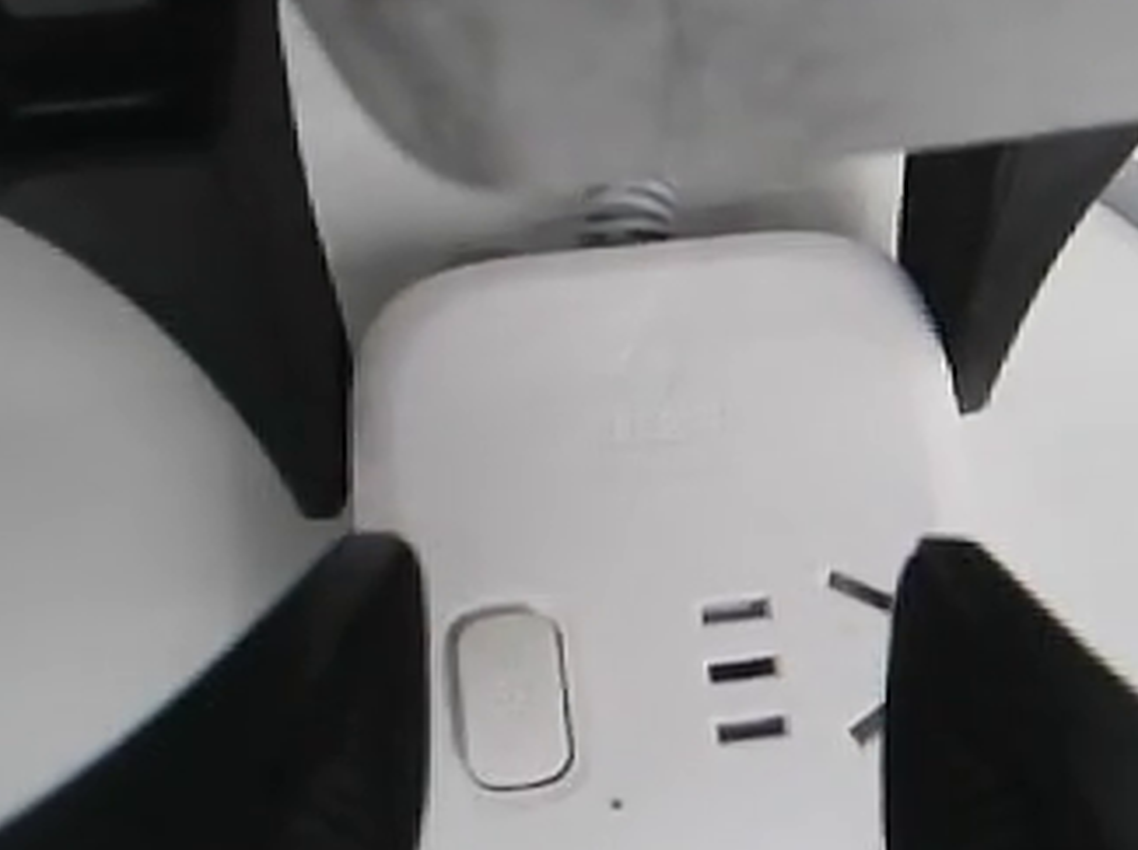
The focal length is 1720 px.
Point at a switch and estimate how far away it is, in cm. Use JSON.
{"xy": [512, 697], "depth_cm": 18.6}
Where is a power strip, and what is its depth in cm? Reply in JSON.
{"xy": [660, 463], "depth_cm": 19.5}
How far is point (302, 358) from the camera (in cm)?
18.9
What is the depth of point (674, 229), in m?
0.220
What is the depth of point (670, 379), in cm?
19.8
